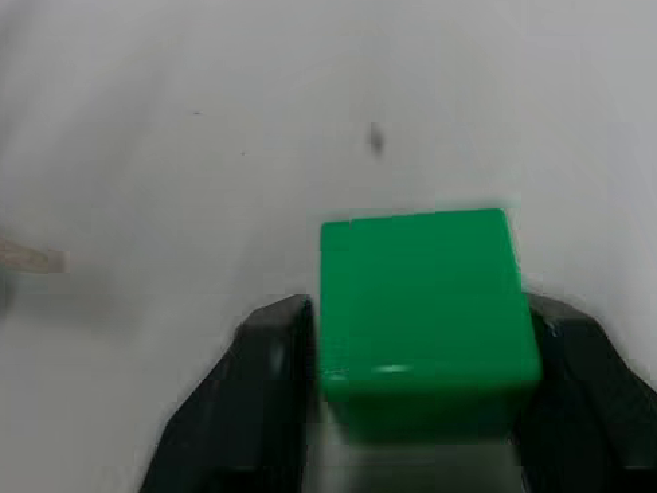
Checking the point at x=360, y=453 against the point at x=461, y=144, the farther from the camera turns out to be the point at x=461, y=144.
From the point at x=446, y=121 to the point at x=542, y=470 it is 9 centimeters.
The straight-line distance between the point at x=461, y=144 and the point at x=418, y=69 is 3 centimeters.
